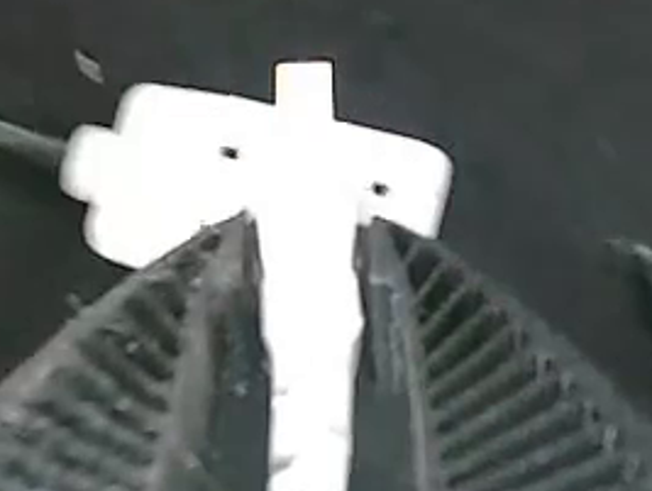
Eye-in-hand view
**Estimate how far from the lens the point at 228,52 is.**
Approximately 18.5 cm

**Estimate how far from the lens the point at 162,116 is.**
Approximately 17.1 cm

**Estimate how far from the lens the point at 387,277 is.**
Approximately 11.8 cm

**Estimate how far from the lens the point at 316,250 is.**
Approximately 12.9 cm

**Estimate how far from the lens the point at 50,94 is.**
Approximately 18.5 cm

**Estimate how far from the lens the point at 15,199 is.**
Approximately 18.6 cm

